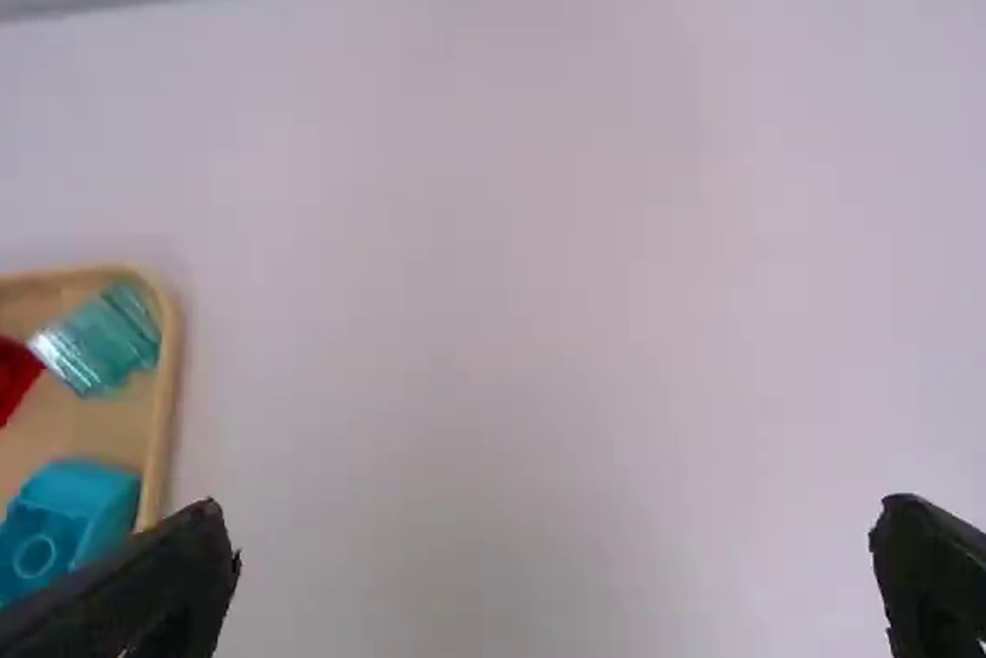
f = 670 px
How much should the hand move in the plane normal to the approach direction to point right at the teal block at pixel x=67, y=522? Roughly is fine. Left 0.16 meters / down 0.09 meters
